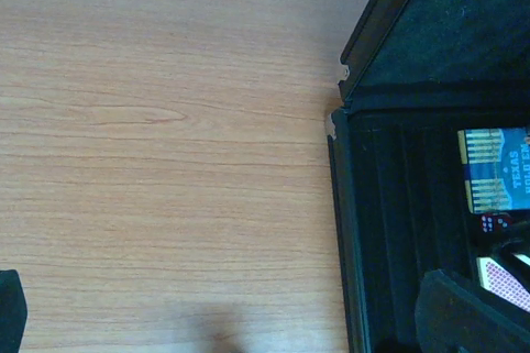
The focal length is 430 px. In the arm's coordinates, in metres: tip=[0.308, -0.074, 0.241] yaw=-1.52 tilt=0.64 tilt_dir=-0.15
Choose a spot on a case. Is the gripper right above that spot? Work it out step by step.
Case: pixel (460, 43)
Going straight down, the gripper lands at: (176, 247)
Gap right in the image ≈ 0.180 m
Gap up in the image ≈ 0.132 m
Image right, in the arm's axes = (cos(yaw), sin(yaw)) = (cos(-1.52), sin(-1.52)) = (0.051, -0.999)
Image up, in the arm's axes = (-sin(yaw), cos(yaw)) = (0.999, 0.051)
Move = gap right * image right + gap up * image up = 0.180 * (0.051, -0.999) + 0.132 * (0.999, 0.051) = (0.141, -0.173) m
Goal = tip + move = (0.308, -0.074) + (0.141, -0.173) = (0.449, -0.247) m
Length of the move = sqrt(0.141^2 + (-0.173)^2) = 0.223 m
Lined up (within 0.02 m)? 0.223 >= 0.02, so no
